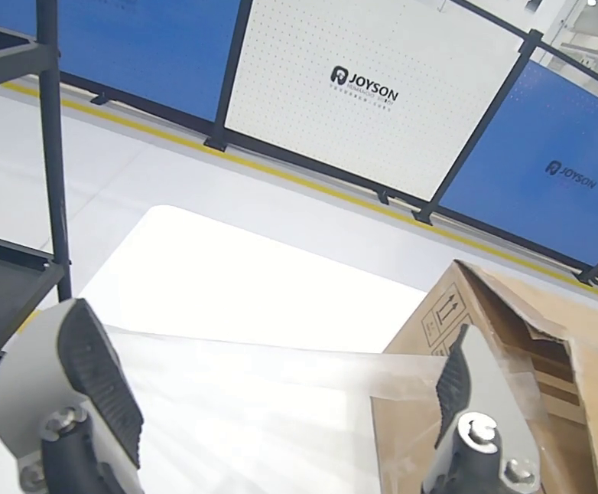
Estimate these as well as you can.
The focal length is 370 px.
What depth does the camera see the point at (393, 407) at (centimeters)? 31.6 cm
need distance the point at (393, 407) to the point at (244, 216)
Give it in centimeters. 160.0 cm
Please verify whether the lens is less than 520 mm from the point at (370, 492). yep
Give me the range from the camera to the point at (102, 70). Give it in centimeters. 217.6 cm
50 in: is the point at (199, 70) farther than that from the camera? yep
